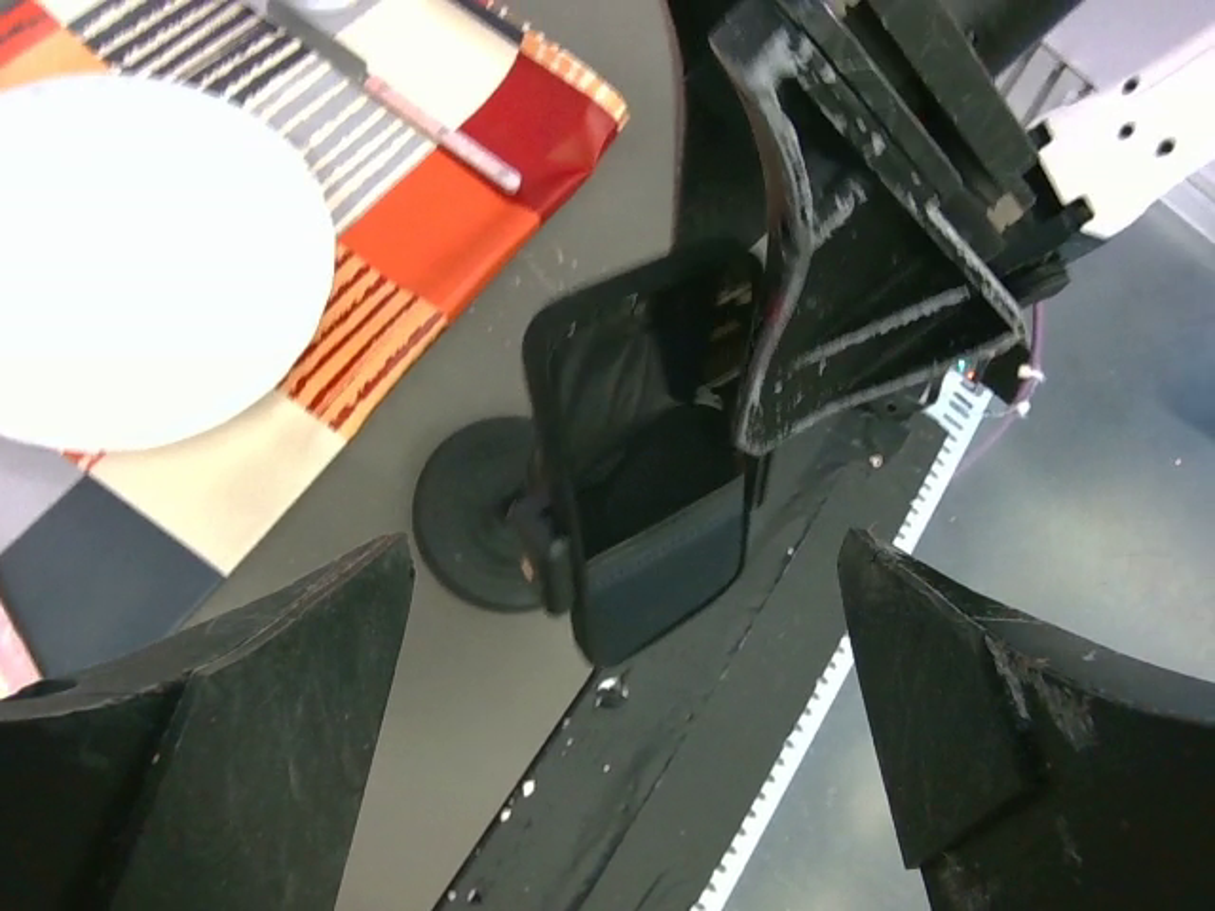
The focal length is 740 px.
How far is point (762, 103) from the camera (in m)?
0.12
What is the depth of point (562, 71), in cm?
48.3
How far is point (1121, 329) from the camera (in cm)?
58.5
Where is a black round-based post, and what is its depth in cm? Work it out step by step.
Location: (469, 483)
Endpoints: (470, 426), (478, 607)
Span in pixels = sqrt((478 - 470)^2 + (607 - 426)^2) = 181 px
True span ≈ 10.1 cm
Distance = focal length * true span / span in pixels = 740 * 10.1 / 181 = 41.3 cm
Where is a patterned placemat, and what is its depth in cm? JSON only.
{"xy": [116, 539], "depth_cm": 37.2}
